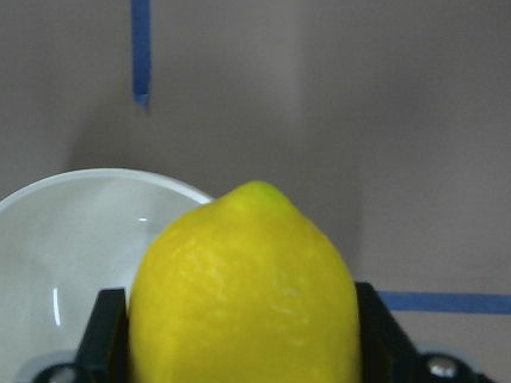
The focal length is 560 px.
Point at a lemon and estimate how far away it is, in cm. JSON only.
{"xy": [244, 313], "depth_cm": 12.6}
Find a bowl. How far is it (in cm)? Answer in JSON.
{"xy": [68, 238], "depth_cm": 28.1}
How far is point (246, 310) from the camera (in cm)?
12.6
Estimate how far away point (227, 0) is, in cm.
27.3
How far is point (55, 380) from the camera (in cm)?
10.8
